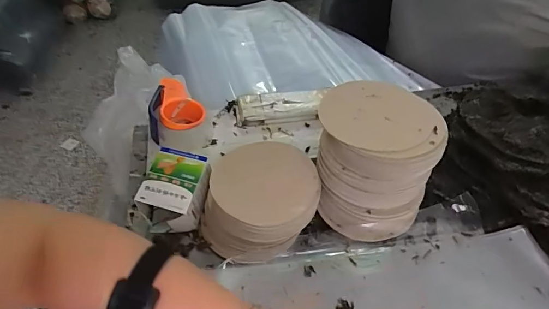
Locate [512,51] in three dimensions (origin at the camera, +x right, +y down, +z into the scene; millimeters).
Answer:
(545, -236, 881)

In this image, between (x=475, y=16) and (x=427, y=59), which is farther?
(x=427, y=59)

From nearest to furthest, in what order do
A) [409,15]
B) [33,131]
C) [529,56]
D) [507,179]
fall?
[507,179] < [529,56] < [409,15] < [33,131]

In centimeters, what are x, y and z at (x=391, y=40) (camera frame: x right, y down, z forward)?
(38.0, -37.1, 124.9)

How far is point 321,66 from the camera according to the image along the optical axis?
1.006 m

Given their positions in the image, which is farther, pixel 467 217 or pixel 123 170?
pixel 123 170

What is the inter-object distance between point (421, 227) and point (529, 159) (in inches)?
7.47

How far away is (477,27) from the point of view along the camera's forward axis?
36.19 inches

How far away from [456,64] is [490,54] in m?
0.094

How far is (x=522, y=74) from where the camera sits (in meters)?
0.878

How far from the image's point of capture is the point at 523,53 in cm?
86.4

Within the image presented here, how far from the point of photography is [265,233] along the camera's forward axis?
0.525 m

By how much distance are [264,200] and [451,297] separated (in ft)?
0.928

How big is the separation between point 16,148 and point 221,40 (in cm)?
103.1

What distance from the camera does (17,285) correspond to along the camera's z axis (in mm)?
295

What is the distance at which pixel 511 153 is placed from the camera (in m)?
0.584

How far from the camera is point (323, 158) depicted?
1.782 ft

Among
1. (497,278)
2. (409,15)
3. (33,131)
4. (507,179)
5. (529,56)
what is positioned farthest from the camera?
(33,131)

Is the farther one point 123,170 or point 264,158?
point 123,170

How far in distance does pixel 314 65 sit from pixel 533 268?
661 millimetres

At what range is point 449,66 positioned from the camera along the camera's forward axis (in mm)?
1025

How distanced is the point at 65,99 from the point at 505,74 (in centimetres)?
176.5

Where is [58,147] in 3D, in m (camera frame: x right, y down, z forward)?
(-0.905, -0.031, 1.612)
